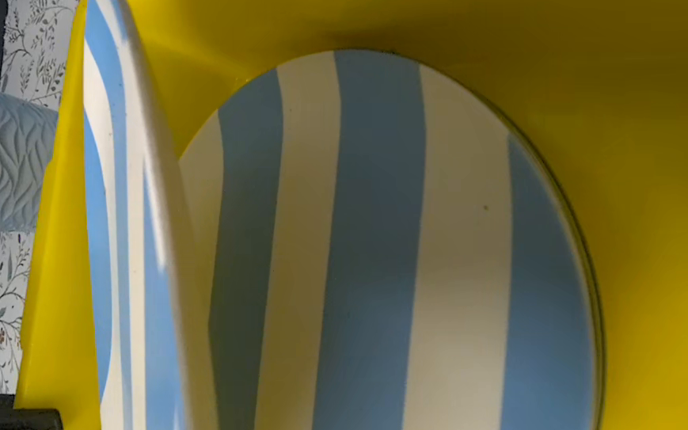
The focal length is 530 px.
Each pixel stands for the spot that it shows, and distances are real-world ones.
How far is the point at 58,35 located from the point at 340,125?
39.0 cm

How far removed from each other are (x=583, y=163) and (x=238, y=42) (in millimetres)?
139

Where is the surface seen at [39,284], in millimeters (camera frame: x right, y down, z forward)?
(-142, 30, 223)

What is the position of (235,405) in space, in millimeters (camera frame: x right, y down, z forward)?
(-45, 73, 212)

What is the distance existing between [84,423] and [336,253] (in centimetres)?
16.4

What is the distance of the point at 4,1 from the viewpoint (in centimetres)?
60.0

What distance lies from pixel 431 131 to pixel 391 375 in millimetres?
73

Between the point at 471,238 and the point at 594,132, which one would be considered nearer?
the point at 471,238

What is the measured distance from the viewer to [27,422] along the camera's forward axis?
0.221m

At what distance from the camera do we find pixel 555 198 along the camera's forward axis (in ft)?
0.516

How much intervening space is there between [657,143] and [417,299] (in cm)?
8.1

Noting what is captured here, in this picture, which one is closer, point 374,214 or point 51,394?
point 374,214

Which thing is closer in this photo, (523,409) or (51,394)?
(523,409)

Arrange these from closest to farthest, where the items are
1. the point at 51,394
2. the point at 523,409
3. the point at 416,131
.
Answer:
the point at 523,409, the point at 416,131, the point at 51,394

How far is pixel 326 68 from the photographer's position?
0.654 feet

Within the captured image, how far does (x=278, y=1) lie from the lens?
194 mm

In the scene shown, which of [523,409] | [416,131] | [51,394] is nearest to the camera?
[523,409]

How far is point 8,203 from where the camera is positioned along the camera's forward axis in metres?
0.261

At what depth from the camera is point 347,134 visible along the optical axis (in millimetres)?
194

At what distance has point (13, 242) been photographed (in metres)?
0.474

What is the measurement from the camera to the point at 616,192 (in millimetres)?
188

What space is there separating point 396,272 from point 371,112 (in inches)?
2.00

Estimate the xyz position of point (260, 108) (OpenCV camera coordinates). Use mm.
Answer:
(-36, -41, 217)
